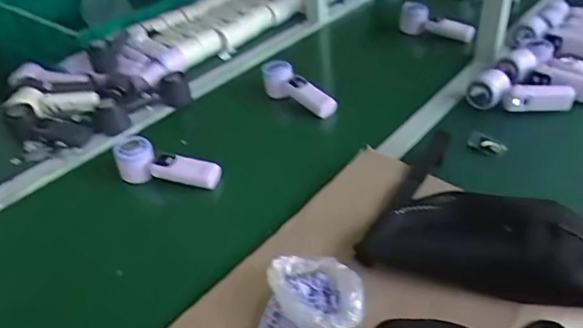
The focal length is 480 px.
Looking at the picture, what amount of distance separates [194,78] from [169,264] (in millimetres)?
463

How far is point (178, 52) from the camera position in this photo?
103.9 cm

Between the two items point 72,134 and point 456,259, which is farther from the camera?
point 72,134

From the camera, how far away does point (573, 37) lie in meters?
0.965

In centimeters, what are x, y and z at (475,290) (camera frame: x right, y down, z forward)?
(20.9, 14.3, 54.0)

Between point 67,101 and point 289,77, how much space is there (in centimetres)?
42.6

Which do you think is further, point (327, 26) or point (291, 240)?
point (327, 26)

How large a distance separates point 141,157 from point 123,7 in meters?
1.029

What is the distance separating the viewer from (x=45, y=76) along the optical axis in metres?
0.964

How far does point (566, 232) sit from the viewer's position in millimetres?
509

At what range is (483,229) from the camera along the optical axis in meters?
0.536

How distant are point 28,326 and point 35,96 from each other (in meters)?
0.423

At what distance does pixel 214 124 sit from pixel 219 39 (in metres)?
0.200

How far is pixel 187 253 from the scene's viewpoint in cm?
81.8

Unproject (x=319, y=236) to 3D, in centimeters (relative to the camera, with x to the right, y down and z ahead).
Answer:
(3.7, 9.5, 62.4)

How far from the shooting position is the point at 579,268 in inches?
19.99

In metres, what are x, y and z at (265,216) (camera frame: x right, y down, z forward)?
(-0.062, 0.124, 1.129)

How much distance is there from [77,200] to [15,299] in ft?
0.720

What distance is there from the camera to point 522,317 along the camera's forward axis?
1.720 ft

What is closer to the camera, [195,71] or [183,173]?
[183,173]

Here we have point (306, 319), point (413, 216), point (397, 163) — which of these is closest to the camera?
point (306, 319)

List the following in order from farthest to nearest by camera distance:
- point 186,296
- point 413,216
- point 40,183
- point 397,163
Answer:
point 186,296
point 40,183
point 397,163
point 413,216

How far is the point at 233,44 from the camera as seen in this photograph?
108.3 cm
